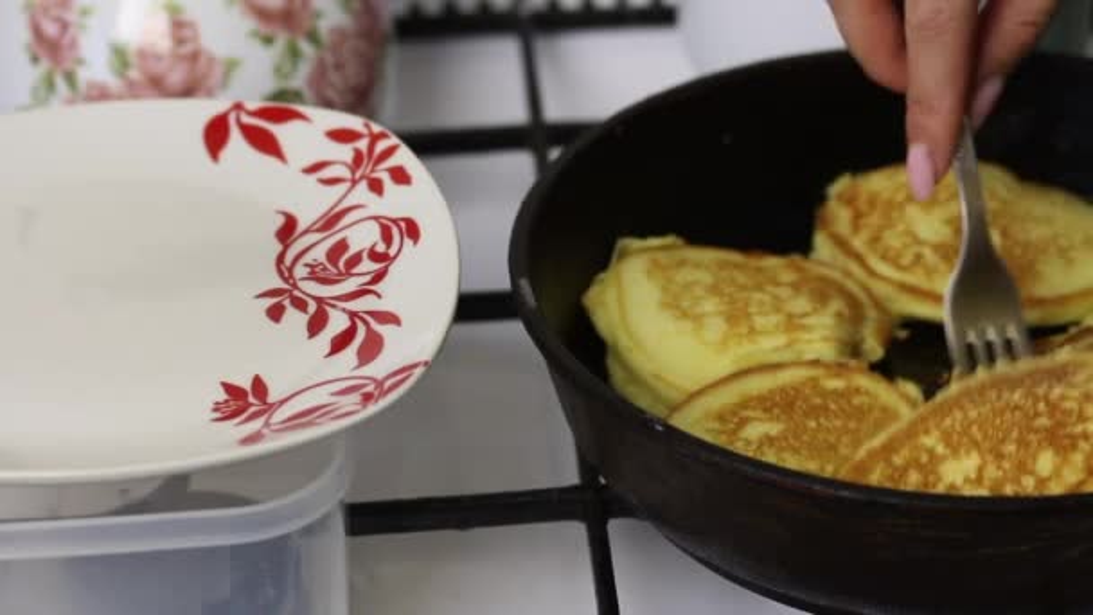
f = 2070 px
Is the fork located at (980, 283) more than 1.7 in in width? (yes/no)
no
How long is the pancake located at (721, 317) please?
Somewhere around 3.8 in.
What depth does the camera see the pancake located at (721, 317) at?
Roughly 26.3 in from the viewpoint.
